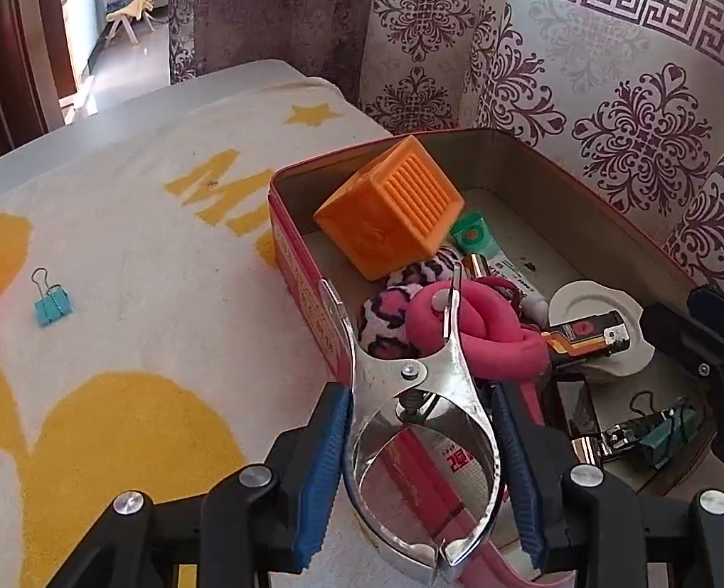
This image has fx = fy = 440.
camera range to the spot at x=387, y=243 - 0.231 m
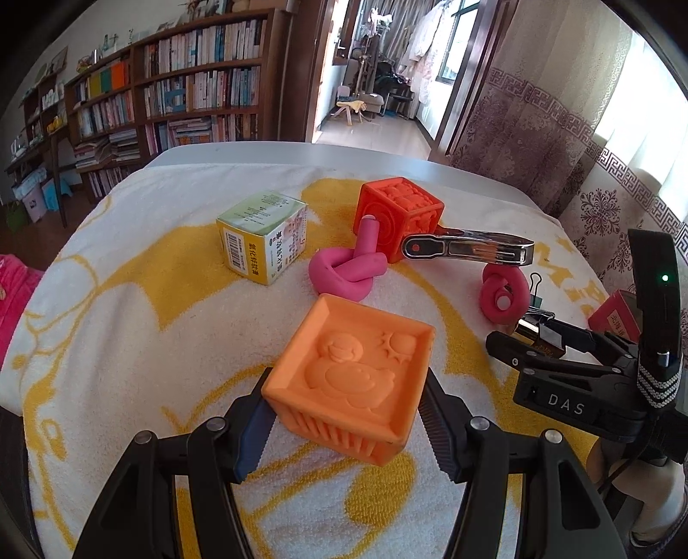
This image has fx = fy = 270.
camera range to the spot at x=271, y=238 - 0.157 m
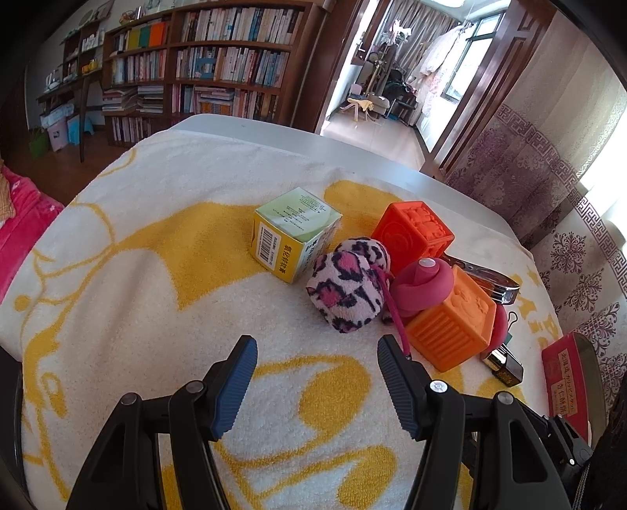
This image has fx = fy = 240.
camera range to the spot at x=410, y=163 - 2.422 m
